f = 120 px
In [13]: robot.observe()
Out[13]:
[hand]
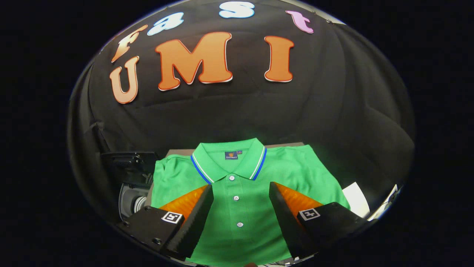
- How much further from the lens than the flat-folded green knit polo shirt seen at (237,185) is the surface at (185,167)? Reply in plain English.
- The surface at (185,167) is farther by 3.6cm.
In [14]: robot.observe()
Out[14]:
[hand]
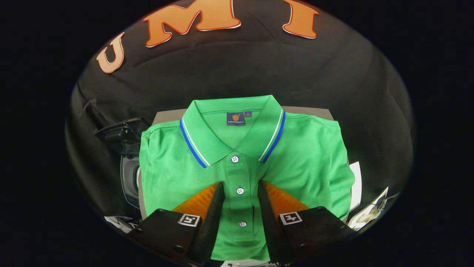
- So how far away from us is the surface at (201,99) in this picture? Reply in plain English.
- 62.3cm, roughly.
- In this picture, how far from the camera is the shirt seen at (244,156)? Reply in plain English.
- I'd say 14.8cm.
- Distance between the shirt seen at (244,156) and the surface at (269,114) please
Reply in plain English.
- 7.6cm or so.
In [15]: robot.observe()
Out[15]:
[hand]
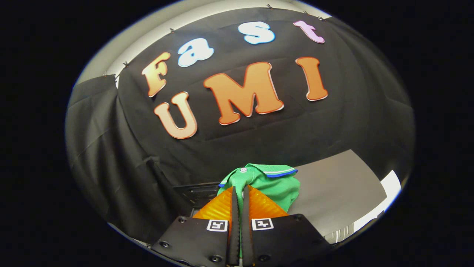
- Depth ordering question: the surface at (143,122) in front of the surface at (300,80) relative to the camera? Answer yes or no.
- no
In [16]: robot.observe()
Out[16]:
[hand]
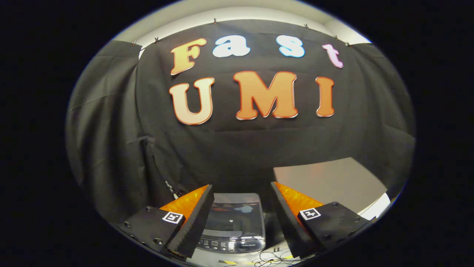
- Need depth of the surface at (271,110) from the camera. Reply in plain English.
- 61.0cm or so.
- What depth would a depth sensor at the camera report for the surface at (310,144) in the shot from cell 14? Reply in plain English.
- About 15.0cm.
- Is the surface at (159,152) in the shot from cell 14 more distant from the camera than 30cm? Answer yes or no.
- no
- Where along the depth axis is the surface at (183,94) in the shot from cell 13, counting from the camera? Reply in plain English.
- It's about 53.2cm away.
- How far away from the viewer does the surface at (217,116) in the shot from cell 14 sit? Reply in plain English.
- About 18.6cm from the camera.
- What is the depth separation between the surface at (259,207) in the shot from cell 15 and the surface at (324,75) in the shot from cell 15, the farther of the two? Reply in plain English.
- Roughly 39.5cm farther from the camera.
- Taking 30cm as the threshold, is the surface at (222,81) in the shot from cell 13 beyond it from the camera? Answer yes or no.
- yes
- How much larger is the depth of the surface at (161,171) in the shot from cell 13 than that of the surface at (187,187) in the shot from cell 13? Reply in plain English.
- 2.7cm behind.
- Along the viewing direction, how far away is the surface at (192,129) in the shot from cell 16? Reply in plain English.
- Around 68.3cm.
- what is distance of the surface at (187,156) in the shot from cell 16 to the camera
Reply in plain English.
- It's roughly 74.2cm from the lens.
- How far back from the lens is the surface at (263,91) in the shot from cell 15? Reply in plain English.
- Estimated at 58.0cm.
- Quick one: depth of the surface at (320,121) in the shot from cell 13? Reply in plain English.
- It's 71.4cm away.
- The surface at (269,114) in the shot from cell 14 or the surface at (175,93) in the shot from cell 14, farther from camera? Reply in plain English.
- The surface at (175,93) in the shot from cell 14 is further.
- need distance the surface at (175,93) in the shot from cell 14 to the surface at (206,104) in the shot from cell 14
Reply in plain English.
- Best guess: 51.7cm.
